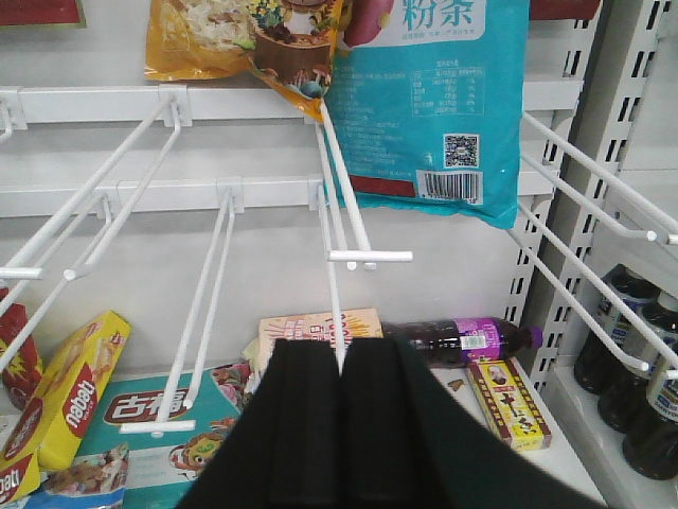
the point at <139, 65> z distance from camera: 0.488 m
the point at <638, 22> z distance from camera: 0.532 m
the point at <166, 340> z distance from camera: 0.670 m
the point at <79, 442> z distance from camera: 0.505 m
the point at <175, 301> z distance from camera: 0.643 m
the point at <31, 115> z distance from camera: 0.483 m
